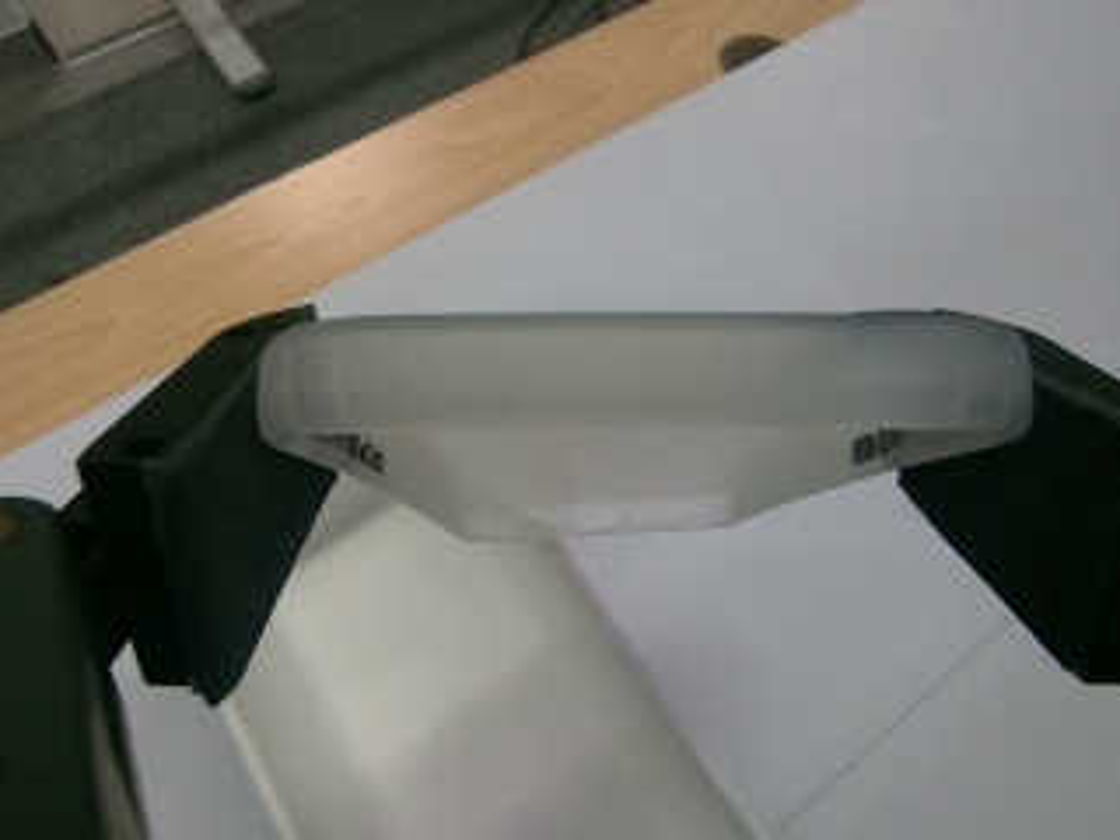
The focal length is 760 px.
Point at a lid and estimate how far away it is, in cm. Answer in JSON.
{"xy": [642, 411], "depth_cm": 7.7}
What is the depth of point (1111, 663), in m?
0.082
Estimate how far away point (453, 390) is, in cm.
7.7
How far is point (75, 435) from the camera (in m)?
0.330
